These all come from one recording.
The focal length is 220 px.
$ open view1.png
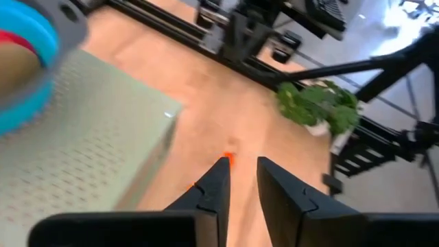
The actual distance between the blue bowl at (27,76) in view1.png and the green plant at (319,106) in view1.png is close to 54.4 centimeters.
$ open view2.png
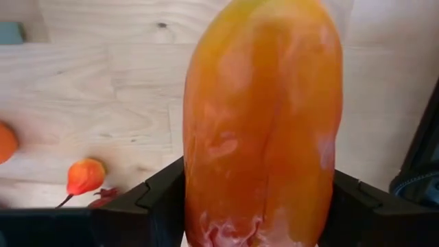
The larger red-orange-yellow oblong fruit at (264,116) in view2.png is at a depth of 6.2 centimeters.
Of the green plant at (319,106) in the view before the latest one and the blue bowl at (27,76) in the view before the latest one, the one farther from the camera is the green plant.
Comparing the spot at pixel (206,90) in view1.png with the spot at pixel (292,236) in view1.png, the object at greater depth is the spot at pixel (206,90) in view1.png.
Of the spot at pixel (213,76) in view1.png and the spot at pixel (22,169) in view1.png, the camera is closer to the spot at pixel (22,169) in view1.png.
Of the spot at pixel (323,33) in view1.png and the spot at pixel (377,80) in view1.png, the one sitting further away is the spot at pixel (323,33) in view1.png.
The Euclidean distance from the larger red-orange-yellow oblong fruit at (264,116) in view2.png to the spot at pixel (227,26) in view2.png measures 2.8 centimeters.
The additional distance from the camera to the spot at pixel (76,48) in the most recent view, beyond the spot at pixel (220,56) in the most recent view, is 10.8 centimeters.
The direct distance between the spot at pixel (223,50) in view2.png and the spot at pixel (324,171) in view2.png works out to 4.7 centimeters.
